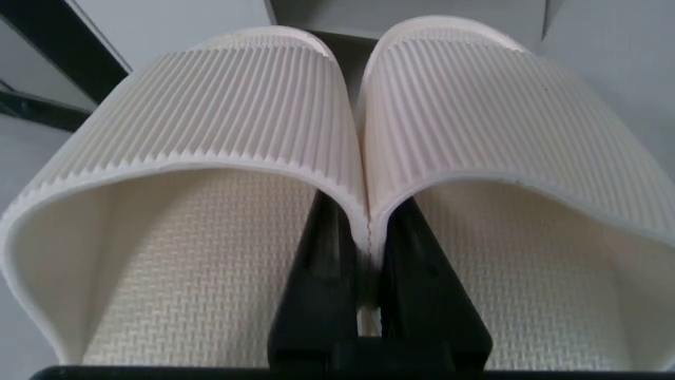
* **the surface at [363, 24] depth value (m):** 0.391
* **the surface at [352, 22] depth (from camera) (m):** 0.394
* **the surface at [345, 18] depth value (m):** 0.397
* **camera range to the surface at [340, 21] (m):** 0.396
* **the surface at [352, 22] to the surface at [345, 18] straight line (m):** 0.011
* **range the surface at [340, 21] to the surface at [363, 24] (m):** 0.028
